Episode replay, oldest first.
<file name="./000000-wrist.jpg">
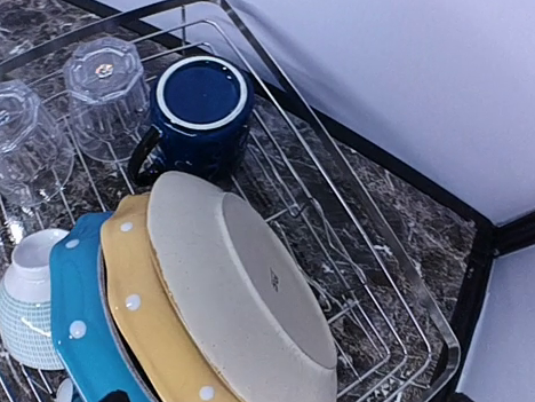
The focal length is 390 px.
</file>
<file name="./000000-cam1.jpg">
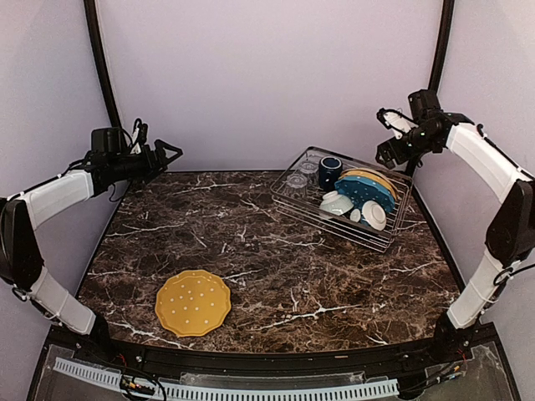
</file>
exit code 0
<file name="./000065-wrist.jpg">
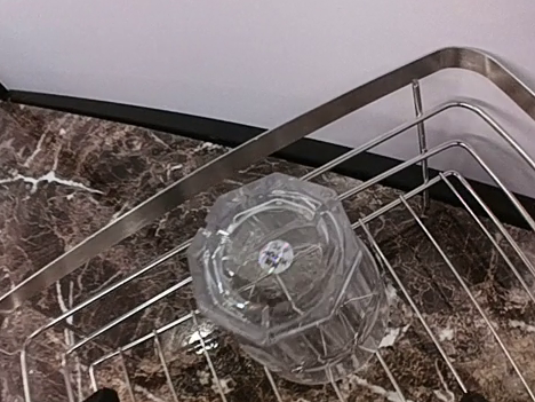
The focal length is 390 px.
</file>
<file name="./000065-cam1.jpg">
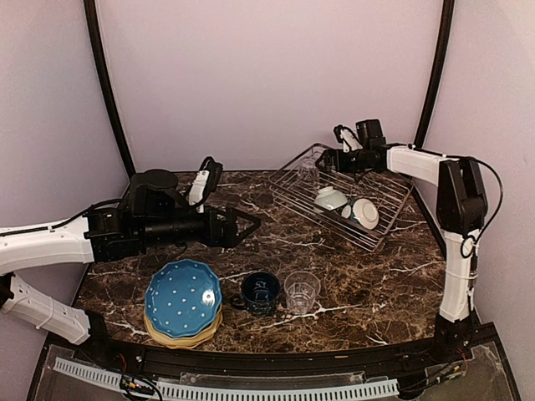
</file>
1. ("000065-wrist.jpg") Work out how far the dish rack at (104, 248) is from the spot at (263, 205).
86 mm
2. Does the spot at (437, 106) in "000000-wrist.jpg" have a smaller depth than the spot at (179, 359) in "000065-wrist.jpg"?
nope
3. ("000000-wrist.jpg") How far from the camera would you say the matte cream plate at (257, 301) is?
187 mm
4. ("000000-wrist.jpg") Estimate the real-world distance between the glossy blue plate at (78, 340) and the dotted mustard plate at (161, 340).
38 mm
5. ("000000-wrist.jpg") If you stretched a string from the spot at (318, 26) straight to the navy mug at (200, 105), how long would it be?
162 mm
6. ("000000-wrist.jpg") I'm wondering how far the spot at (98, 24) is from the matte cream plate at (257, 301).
272 mm
